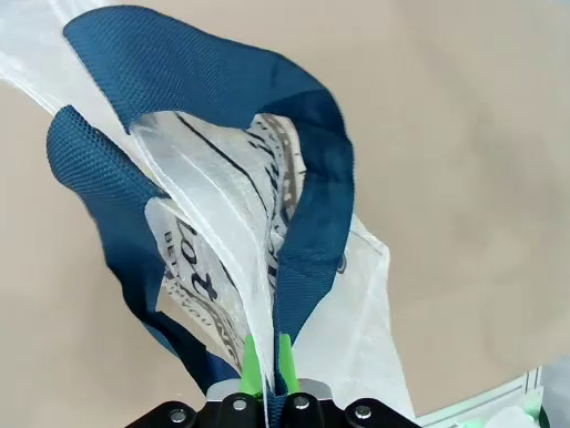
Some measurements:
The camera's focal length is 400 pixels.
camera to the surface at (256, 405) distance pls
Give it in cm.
9.8

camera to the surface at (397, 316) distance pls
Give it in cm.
48.6

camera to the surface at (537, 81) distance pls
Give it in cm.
47.8

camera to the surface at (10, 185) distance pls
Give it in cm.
37.9

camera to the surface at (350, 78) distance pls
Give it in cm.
43.9

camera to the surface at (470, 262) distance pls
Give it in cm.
49.4

